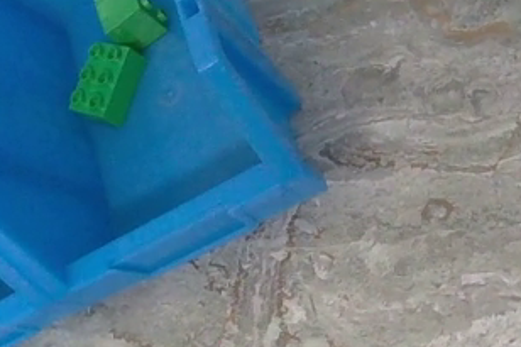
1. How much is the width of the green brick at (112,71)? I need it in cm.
The green brick at (112,71): about 3.5 centimeters.
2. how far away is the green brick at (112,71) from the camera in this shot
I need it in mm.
415 millimeters or so.
